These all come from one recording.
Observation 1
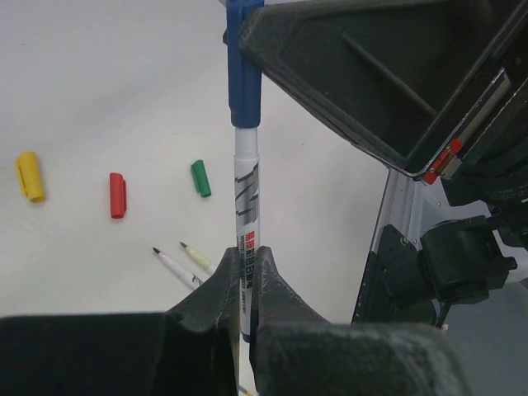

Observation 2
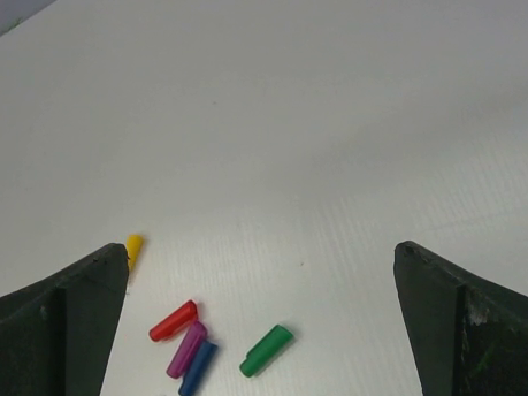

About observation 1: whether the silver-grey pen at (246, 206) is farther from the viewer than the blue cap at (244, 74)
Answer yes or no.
yes

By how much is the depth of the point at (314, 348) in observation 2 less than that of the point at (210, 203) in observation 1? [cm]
5.8 cm

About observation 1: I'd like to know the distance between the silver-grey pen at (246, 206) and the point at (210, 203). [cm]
~22.5 cm

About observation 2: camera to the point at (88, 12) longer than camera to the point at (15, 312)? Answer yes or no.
yes

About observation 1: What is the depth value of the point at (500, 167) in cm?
~16.9 cm

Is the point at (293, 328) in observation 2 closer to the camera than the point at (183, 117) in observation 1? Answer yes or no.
yes

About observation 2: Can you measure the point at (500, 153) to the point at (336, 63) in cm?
~13.8 cm

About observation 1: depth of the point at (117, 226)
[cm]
~27.9 cm

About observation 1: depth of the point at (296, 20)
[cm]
~9.9 cm

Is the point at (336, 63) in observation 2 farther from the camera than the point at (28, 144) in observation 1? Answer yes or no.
yes

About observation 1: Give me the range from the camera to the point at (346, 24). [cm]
~10.6 cm

